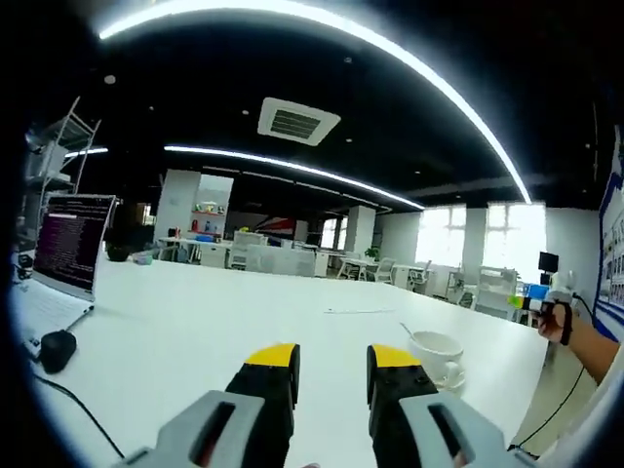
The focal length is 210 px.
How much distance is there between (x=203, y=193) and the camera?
11.303 feet

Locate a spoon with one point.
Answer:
[406,331]

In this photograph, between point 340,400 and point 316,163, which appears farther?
point 316,163

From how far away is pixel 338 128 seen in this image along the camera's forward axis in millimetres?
2542

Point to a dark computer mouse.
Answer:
[57,349]

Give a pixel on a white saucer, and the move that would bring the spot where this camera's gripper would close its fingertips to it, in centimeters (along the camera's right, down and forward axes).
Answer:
(452, 380), offset (19.4, 14.5, 10.4)

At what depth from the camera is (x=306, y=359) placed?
326 mm

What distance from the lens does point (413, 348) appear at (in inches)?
10.97

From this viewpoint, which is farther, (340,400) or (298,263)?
(298,263)

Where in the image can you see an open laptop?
(70,244)

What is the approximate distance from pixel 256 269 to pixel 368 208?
5.278m

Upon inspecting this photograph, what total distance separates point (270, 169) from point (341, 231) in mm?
2583

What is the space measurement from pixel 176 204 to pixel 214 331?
5382 millimetres

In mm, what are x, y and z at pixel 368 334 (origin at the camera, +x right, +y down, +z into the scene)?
(99, 201, 474)

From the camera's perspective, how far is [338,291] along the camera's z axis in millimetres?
962

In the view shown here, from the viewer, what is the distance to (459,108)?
56.54 inches

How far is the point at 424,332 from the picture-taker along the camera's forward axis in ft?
1.080

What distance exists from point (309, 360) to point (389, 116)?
2706mm

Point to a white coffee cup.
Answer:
(436, 352)

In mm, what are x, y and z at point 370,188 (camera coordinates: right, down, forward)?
(1041, -1558, 4749)

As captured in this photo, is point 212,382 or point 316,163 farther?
point 316,163

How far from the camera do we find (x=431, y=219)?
18.303 feet
